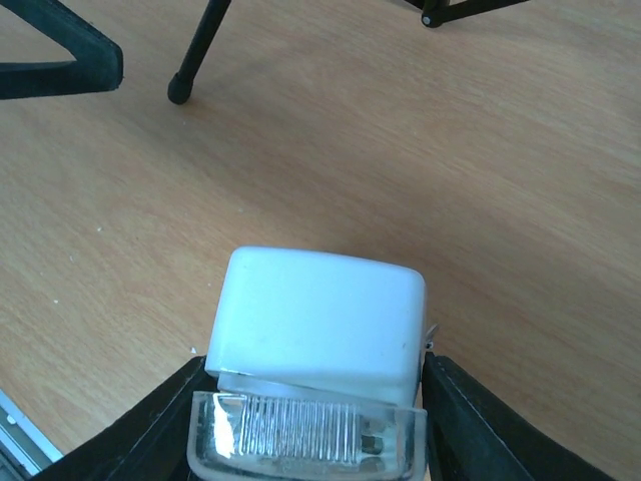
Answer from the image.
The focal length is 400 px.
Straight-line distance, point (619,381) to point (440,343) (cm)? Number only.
10.6
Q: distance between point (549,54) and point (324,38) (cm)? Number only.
18.8
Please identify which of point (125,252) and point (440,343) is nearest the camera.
point (440,343)
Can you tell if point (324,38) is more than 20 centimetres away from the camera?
yes
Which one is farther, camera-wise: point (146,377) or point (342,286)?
point (146,377)
